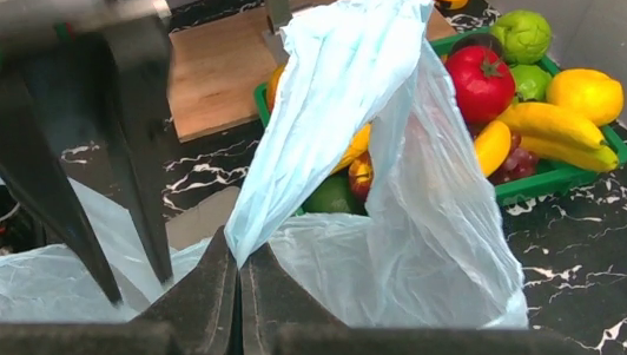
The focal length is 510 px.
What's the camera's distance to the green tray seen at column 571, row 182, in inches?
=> 24.1 in
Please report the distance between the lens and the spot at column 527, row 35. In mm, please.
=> 645 mm
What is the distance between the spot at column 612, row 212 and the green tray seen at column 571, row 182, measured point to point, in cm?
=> 6.3 cm
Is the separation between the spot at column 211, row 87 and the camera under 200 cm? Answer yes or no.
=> yes
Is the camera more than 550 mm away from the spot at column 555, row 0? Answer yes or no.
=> yes
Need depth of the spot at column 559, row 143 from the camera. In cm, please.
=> 57.6 cm
